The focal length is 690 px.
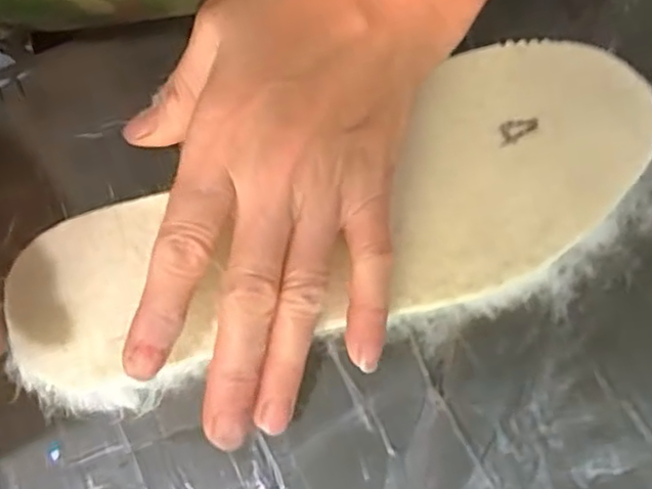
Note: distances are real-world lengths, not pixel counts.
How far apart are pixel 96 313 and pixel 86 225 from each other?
33 mm

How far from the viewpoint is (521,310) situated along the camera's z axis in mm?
270

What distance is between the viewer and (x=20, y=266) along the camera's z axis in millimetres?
246

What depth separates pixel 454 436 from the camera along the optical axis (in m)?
0.253

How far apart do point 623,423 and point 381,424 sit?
3.59 inches

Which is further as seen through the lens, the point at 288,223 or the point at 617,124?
the point at 617,124

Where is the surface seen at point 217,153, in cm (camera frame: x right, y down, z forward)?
(-3.4, -2.9, 21.7)

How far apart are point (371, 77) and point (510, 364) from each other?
4.79 inches

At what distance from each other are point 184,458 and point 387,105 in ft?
0.479

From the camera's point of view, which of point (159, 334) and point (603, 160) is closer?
point (159, 334)

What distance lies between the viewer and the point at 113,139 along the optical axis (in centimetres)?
28.7

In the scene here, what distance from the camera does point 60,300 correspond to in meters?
0.243

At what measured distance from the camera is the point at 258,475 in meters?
0.250

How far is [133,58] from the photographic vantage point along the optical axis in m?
0.298

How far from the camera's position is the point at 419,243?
256 mm

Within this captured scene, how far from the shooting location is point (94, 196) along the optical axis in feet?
0.919

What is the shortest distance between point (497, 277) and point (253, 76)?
113 millimetres

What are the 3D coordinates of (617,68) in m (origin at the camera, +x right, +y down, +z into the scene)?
(0.117, -0.071, 0.283)

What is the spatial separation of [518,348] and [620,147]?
0.280ft

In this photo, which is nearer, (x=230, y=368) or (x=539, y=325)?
(x=230, y=368)

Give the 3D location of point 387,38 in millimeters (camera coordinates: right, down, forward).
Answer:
(19, -65, 221)
